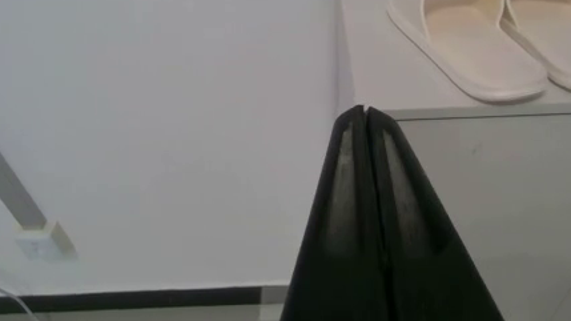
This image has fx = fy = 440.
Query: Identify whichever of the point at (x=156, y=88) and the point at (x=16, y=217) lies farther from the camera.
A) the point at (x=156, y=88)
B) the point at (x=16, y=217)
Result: B
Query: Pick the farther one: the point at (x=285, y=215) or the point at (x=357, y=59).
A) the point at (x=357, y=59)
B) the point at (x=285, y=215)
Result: B
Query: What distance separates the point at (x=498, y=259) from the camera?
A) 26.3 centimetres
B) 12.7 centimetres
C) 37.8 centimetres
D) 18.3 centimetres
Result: C
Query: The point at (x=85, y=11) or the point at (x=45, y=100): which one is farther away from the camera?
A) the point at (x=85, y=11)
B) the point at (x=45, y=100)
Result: B
